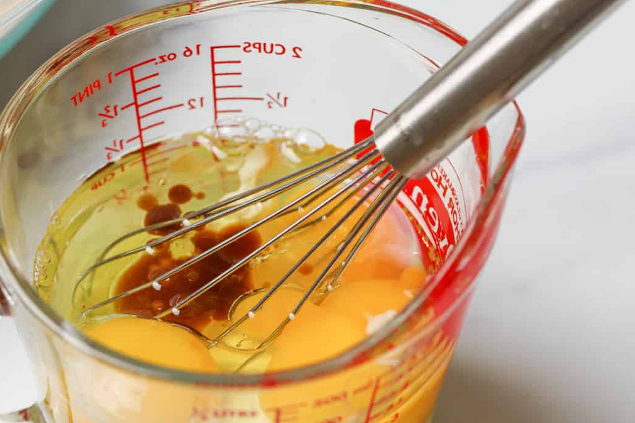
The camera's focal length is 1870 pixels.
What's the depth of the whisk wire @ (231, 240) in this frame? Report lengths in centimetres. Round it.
44 centimetres from the camera.
